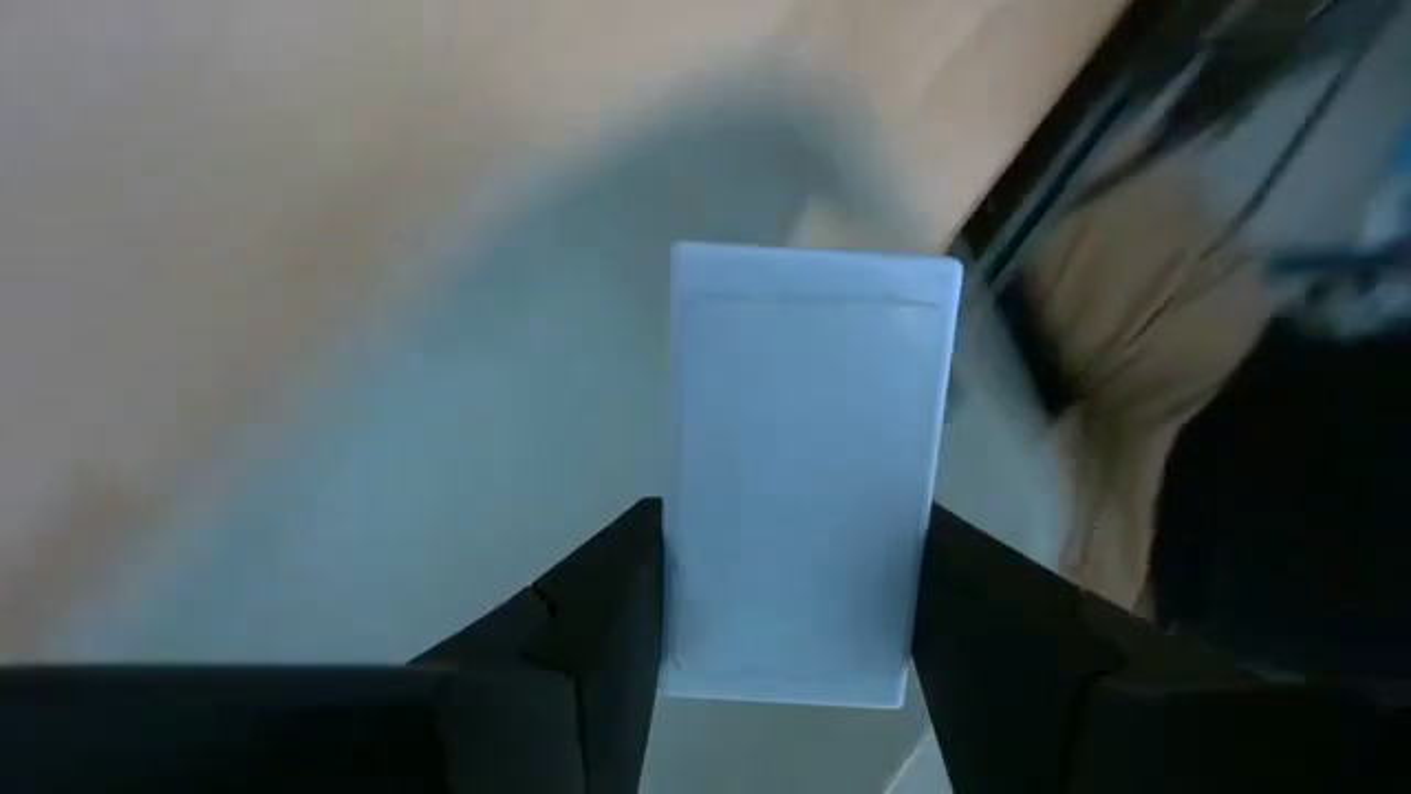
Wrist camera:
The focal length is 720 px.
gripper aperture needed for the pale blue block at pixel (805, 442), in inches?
~1.3 inches.
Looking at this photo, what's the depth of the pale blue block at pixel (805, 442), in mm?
~89 millimeters.
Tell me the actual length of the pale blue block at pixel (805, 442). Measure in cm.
~5.9 centimeters.
